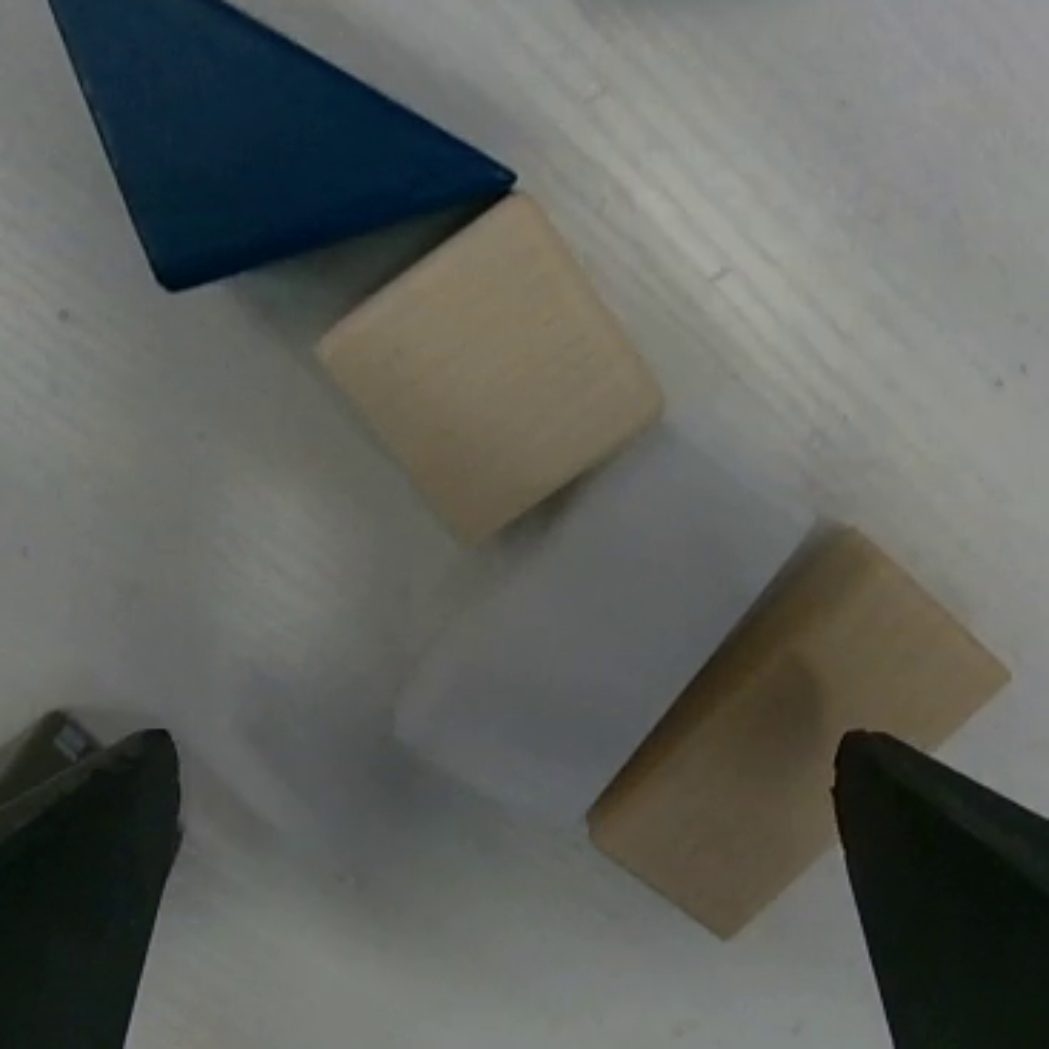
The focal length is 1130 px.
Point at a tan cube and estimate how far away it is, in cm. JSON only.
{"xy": [490, 367], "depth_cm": 12.6}
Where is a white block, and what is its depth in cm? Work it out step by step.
Pixel: (590, 627)
Edges: (452, 779), (710, 458)
Apparent size = sqrt((710 - 452)^2 + (779 - 458)^2) = 412 px
Real size ≈ 5.6 cm
Depth = focal length * real size / apparent size = 1130 * 5.6 / 412 = 15.4 cm
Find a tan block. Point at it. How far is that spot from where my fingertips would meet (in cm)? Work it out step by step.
Where the fingertips would meet: at (515, 733), depth ≈ 14.9 cm
Tan block: at (807, 724), depth ≈ 14.4 cm
Forward = object depth - fingertip depth = 14.4 - 14.9 = -0.5 cm
Right of the fingertips ≈ 3.7 cm
Down from the fingertips ≈ -0.2 cm
Total distance = sqrt(forward^2 + right^2 + down^2) = sqrt((-0.5)^2 + 3.7^2 + (-0.2)^2) = 3.7 cm
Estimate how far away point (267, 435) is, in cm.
14.3
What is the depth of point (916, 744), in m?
0.145
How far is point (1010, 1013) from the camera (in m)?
0.096
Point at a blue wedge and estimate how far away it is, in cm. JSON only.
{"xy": [232, 127], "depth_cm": 11.1}
